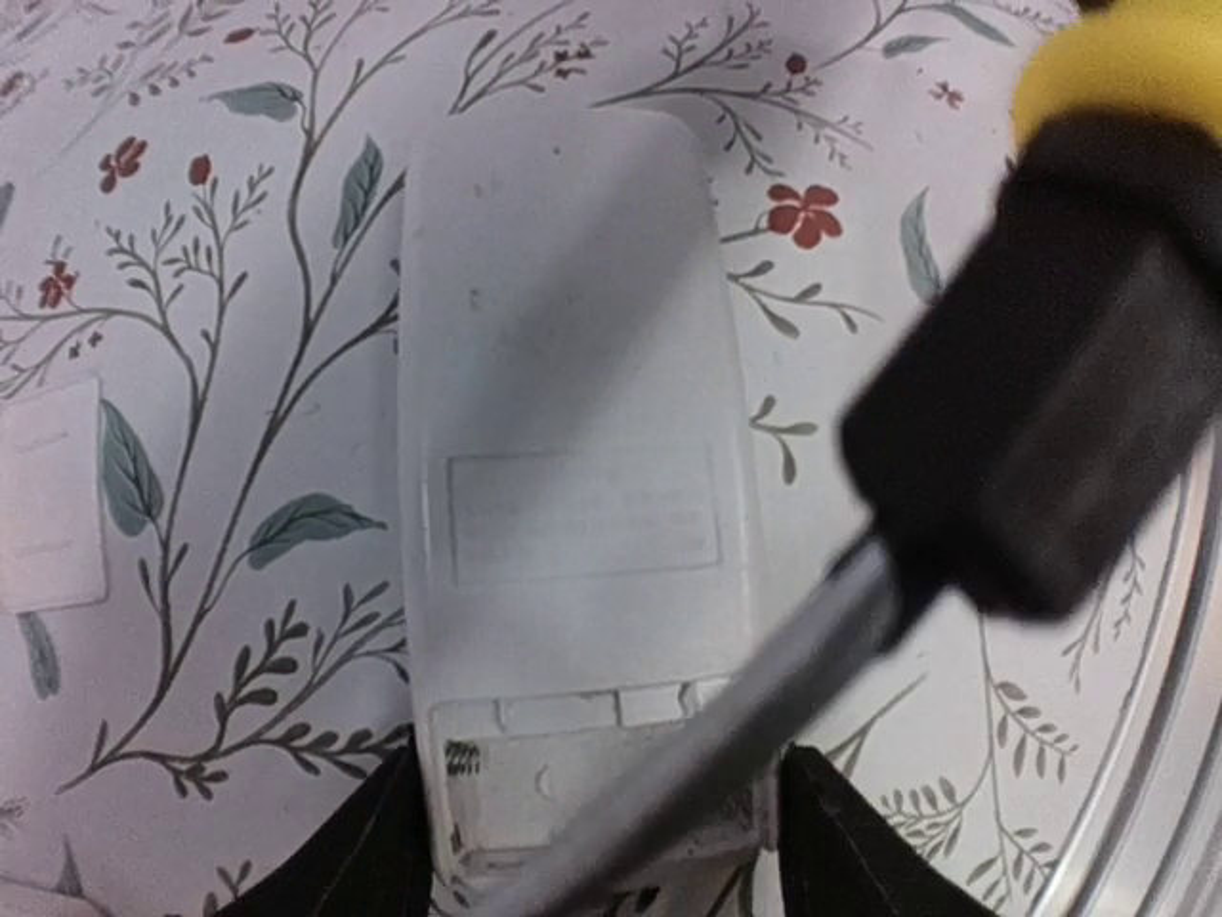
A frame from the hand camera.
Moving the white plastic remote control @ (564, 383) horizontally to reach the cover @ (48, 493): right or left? left
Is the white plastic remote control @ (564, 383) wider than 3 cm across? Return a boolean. true
